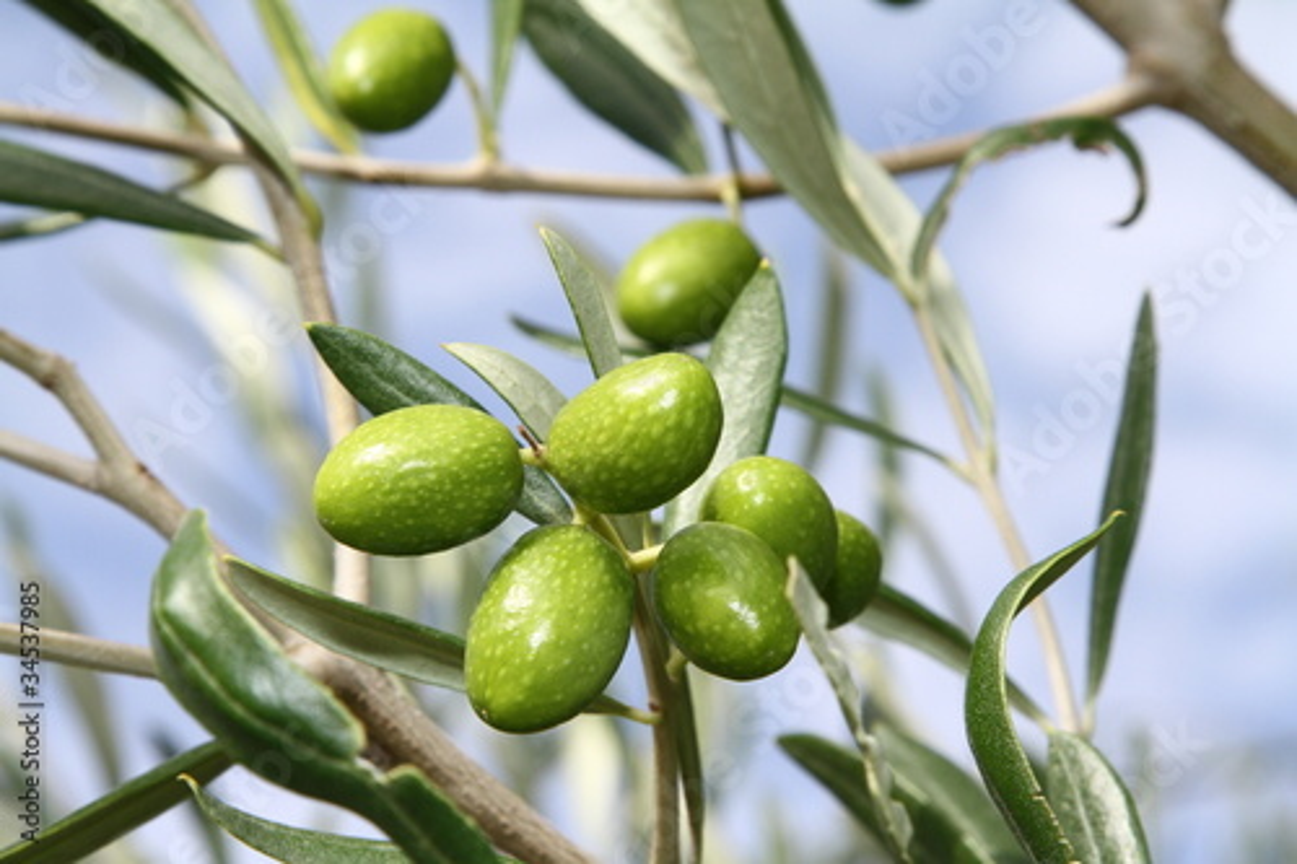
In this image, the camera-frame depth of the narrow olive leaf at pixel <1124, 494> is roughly 32.5 centimeters.
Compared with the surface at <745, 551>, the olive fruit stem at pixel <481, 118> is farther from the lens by 14.4 centimeters.
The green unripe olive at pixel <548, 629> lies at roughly 22.9 centimeters from the camera.
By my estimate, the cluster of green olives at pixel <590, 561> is 23.4 centimeters from the camera.
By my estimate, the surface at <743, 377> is 27.1 centimeters from the camera.
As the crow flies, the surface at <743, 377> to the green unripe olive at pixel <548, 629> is 5.2 centimeters.
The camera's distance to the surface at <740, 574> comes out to 23.4 centimeters.
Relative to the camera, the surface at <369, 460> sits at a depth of 23.4 centimeters.
